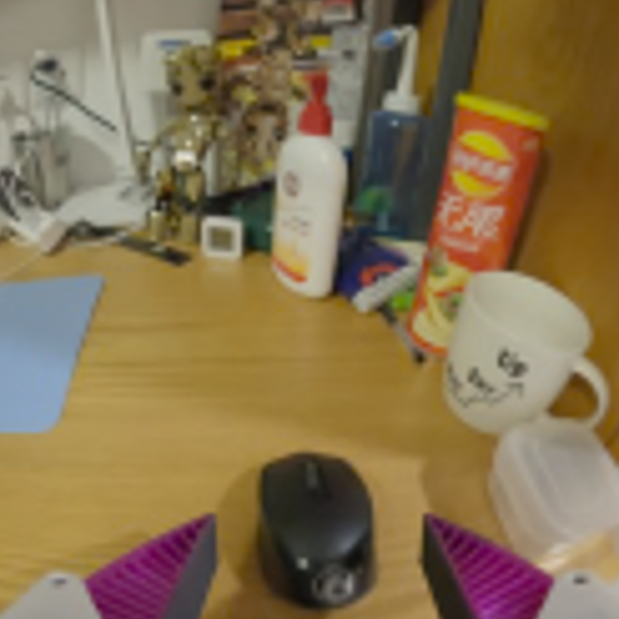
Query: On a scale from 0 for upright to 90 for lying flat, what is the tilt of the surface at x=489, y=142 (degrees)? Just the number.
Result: 1
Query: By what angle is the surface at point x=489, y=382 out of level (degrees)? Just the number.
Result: 86
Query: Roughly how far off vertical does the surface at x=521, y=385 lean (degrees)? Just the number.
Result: 4
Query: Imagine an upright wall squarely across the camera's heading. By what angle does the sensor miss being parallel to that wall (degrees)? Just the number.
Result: 35
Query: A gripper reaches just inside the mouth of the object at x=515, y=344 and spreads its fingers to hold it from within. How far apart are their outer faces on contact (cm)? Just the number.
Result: 8.5
